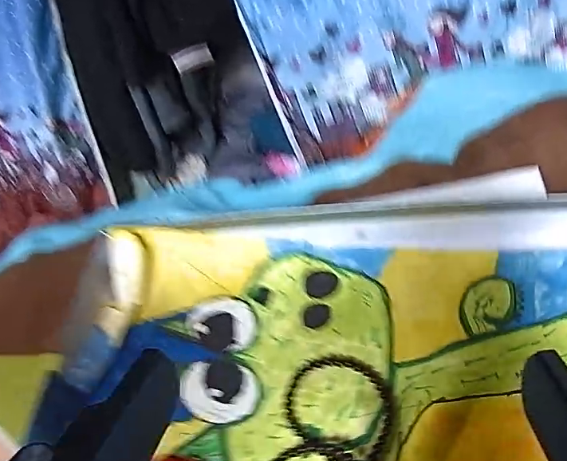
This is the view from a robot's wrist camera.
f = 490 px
Comparing how far the spot at pixel (171,49) and the spot at pixel (347,258) are from the camera, the nearer is the spot at pixel (347,258).
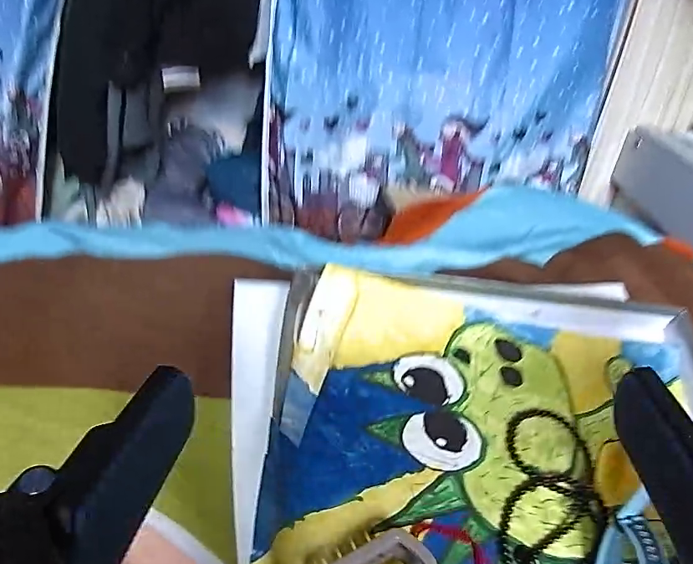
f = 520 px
Comparing how far the shallow grey tray near (688,340) and the spot at pixel (364,58) are from the camera, the nearer is the shallow grey tray near (688,340).
